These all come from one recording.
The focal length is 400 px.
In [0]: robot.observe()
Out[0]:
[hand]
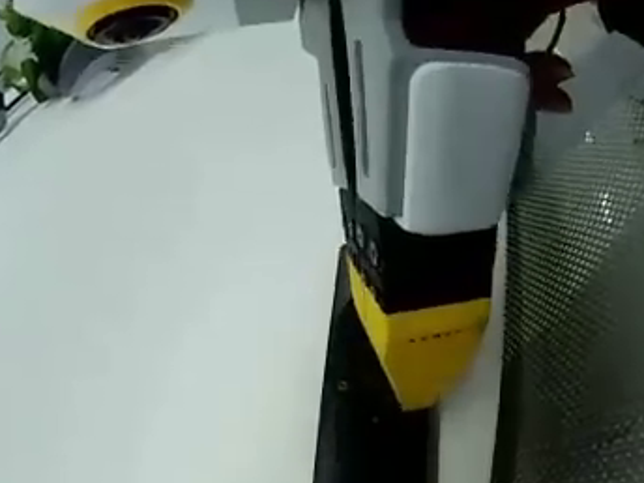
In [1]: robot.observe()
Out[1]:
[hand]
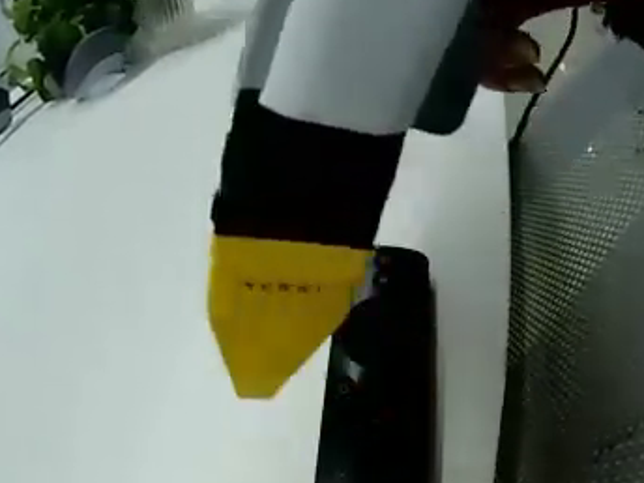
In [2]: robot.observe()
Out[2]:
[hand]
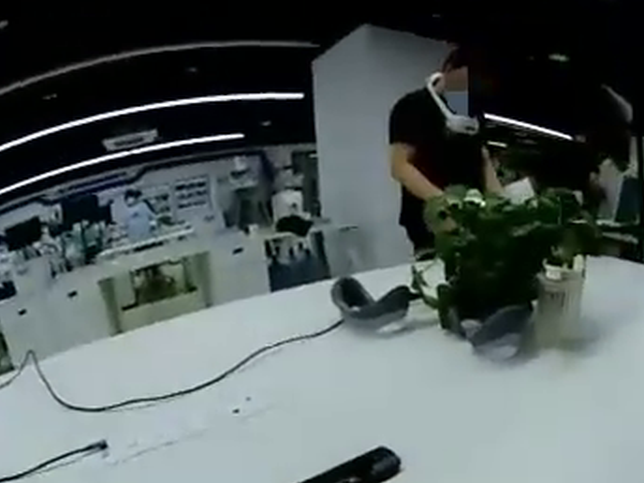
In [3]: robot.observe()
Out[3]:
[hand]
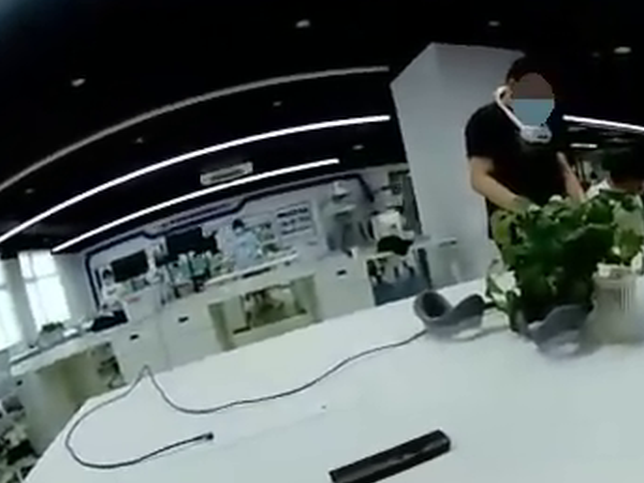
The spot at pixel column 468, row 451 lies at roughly 381 millimeters from the camera.
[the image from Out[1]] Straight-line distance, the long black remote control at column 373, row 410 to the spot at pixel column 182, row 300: 111 millimeters.
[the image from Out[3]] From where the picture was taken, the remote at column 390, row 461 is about 390 millimeters away.
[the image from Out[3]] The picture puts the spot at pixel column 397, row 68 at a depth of 3569 millimeters.
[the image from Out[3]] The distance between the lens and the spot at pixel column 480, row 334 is 756 millimeters.
